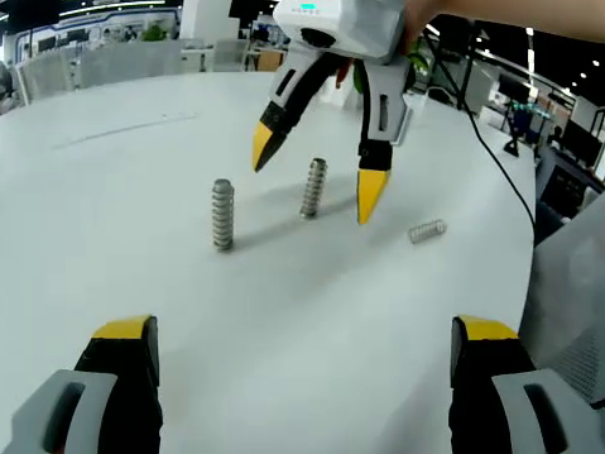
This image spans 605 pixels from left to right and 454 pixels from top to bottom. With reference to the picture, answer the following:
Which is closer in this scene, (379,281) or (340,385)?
(340,385)

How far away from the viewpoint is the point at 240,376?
13.1 cm

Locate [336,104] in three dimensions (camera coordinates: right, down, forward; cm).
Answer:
(9.6, -33.7, 68.0)

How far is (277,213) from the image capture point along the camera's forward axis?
25.6 centimetres

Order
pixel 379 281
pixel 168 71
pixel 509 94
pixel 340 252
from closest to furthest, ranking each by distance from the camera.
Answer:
1. pixel 379 281
2. pixel 340 252
3. pixel 168 71
4. pixel 509 94

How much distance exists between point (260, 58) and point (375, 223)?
4.577 meters

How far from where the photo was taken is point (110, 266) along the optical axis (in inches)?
6.56

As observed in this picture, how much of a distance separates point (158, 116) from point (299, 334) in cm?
47.6

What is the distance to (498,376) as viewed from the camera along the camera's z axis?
0.060 metres

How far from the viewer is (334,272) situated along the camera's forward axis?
0.207m

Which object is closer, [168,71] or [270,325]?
[270,325]

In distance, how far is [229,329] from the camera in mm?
154

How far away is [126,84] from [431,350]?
3.531 ft

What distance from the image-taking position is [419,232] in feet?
0.822

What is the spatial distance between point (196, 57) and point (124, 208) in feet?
10.126

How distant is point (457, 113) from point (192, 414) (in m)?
1.727

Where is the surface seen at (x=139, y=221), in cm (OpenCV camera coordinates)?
(-14.8, -0.2, 21.1)

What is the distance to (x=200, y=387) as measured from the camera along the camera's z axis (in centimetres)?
12.0

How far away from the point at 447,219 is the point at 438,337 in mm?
180

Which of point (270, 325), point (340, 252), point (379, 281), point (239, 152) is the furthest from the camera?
point (239, 152)

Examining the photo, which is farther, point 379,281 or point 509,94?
point 509,94

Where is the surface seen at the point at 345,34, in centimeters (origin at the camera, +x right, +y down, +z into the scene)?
(2.5, -10.6, 12.0)

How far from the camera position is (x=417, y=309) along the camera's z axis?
187 millimetres
